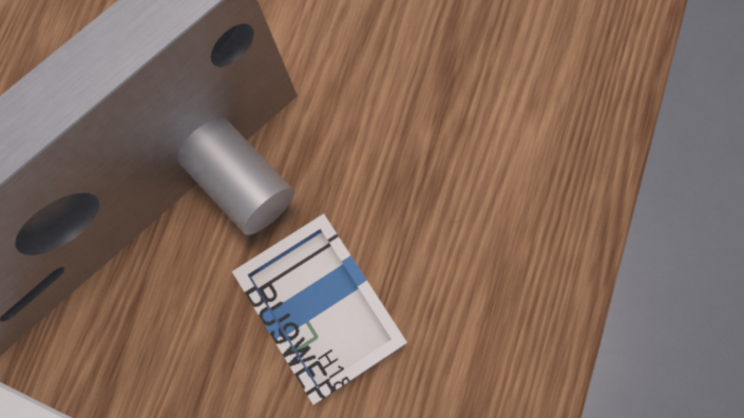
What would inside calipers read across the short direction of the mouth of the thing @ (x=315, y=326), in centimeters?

3.9

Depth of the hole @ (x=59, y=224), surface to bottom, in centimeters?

0.9

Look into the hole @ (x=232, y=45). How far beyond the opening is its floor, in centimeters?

0.9

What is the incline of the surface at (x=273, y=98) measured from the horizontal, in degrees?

90

